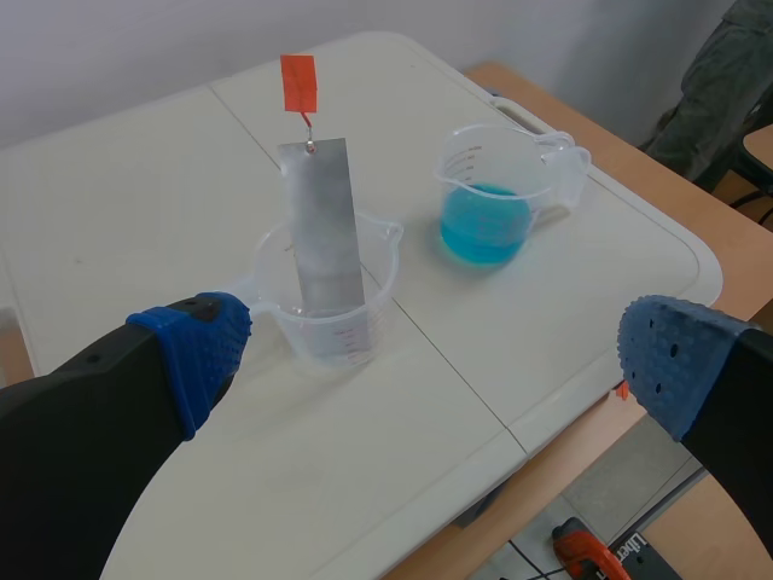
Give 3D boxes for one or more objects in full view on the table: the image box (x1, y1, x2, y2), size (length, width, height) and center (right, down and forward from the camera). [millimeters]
1. clear plastic measuring cup: [232, 213, 403, 366]; [96, 87, 84]; [-41, 7, 333] mm

